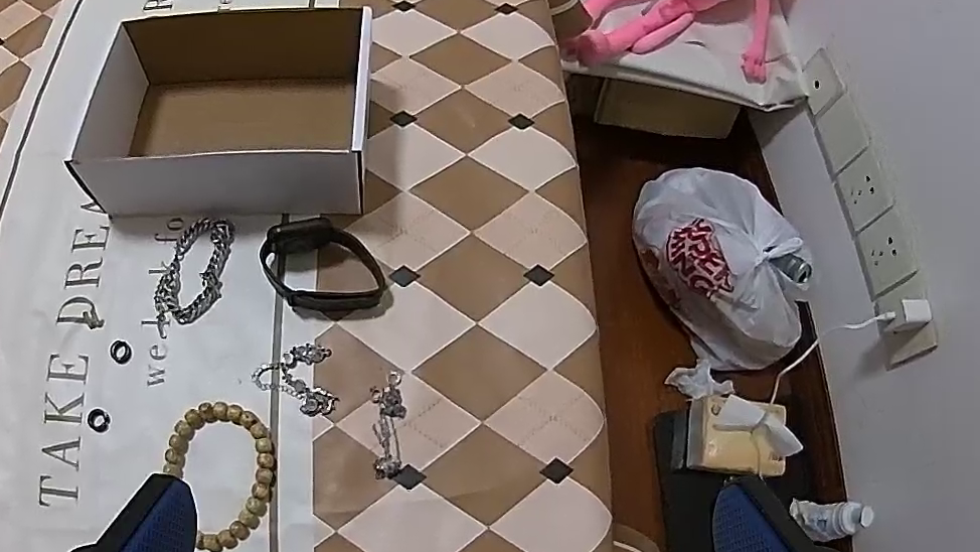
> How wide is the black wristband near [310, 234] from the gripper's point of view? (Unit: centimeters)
about 6.8 cm
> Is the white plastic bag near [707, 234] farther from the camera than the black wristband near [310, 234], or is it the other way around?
the white plastic bag
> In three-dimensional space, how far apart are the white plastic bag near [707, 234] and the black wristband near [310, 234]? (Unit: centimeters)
about 53.0 cm
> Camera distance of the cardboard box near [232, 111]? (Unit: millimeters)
about 406 mm
